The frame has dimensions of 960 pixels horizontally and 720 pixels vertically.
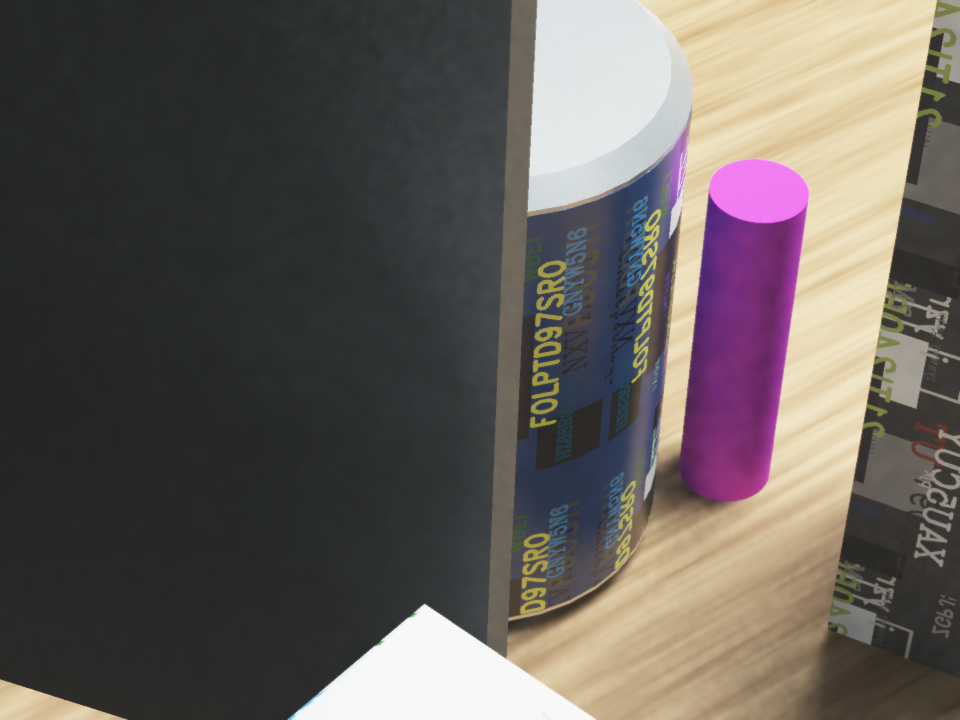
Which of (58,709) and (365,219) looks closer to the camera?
(365,219)

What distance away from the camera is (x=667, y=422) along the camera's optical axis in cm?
54.5

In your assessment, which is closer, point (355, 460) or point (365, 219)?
point (365, 219)

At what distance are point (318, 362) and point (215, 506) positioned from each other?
0.105ft

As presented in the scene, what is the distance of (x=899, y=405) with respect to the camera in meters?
0.459

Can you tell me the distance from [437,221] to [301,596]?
0.222ft

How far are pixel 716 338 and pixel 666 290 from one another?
3.3cm

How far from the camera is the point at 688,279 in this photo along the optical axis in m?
0.579

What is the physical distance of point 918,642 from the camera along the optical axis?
49.4 cm

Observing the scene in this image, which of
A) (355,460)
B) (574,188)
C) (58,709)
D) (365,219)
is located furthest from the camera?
(58,709)

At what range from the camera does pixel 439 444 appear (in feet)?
0.962

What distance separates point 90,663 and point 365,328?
0.275 ft

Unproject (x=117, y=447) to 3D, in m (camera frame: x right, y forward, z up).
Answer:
(-0.044, 0.314, -0.011)

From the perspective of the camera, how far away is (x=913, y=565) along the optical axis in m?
0.482

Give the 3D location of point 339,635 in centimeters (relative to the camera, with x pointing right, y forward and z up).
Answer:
(-1.7, 32.2, -3.4)

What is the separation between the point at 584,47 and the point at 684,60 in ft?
0.060

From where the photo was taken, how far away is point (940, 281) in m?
0.437

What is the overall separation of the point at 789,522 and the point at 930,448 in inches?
2.67

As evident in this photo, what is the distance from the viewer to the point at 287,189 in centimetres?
27.6

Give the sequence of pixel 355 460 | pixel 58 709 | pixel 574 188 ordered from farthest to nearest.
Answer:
pixel 58 709, pixel 574 188, pixel 355 460

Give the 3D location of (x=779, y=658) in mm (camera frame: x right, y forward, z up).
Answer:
(57, 499, -57)

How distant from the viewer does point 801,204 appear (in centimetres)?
48.2
